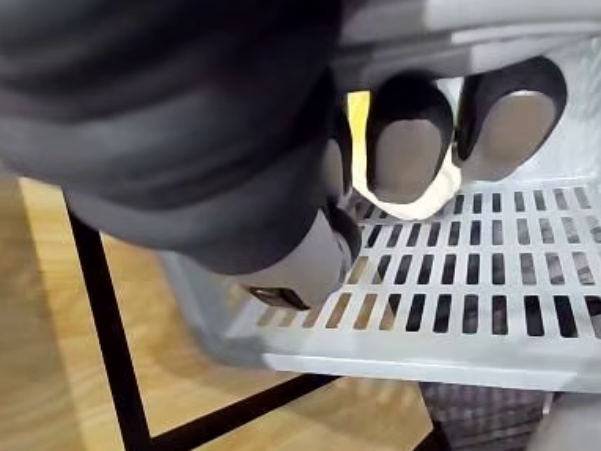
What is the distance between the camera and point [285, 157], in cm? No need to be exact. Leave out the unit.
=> 7
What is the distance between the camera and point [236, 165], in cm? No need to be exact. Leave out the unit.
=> 6
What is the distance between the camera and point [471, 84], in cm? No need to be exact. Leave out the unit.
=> 9
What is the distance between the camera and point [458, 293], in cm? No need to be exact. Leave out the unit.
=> 32
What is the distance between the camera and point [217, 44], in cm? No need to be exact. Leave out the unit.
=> 5
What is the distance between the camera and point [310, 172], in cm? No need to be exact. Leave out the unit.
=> 8
